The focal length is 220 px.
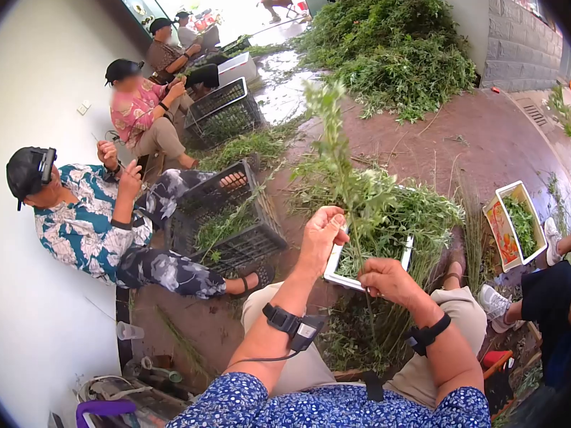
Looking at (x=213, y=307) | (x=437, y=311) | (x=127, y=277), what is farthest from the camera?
(x=213, y=307)

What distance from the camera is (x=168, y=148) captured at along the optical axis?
3.998ft

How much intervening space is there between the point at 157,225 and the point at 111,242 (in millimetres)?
373

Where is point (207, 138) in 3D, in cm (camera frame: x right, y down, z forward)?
(-54.0, -53.0, 140.5)

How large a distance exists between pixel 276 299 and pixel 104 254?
0.572m

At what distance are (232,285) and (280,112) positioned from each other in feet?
3.821

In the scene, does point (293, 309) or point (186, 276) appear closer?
point (293, 309)

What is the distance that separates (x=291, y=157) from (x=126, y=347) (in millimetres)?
1544

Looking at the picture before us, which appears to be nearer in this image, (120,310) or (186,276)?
(186,276)

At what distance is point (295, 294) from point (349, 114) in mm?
1191

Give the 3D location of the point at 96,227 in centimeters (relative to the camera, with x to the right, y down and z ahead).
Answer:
(-63.7, 4.5, 53.8)

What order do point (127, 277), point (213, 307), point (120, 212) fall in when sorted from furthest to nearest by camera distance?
point (213, 307) > point (127, 277) > point (120, 212)

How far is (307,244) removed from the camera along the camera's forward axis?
0.376 meters

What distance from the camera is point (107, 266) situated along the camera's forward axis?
0.520 metres

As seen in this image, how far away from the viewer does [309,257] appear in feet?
1.192

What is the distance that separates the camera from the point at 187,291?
66.9 centimetres

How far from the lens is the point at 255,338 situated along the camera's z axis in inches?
13.13

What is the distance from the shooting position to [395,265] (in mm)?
348

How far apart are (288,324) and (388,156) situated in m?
0.971

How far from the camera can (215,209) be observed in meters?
1.107

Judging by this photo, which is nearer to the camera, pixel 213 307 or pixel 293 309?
pixel 293 309

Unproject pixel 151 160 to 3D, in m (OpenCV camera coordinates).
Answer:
(-1.268, -0.511, 1.764)

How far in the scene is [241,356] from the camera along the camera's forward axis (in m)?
0.320
